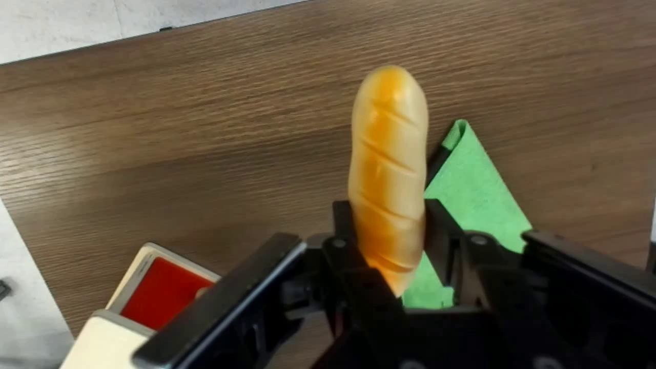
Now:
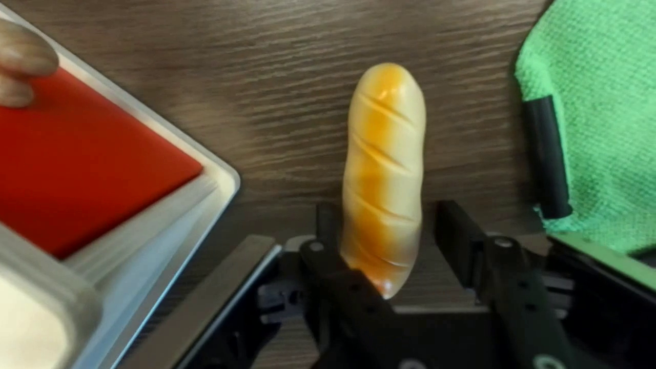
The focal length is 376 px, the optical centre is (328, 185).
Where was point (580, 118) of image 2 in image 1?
hidden
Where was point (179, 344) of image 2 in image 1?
on the gripper
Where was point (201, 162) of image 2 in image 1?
hidden
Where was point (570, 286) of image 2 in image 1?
on the gripper
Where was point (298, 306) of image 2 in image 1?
on the gripper
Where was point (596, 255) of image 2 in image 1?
moved
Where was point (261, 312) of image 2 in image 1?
on the gripper
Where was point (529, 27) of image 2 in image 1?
hidden
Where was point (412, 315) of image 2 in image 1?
on the gripper
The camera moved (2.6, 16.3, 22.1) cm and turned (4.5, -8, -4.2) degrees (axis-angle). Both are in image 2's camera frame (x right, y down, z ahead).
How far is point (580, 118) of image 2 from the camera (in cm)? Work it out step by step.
Same point in image 1: hidden, so can't triangulate
Depth by eye ≈ 15.5 cm
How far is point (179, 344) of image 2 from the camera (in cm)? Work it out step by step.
Same point in image 1: it moves with the camera, so can't triangulate
Depth by eye ≈ 8.2 cm
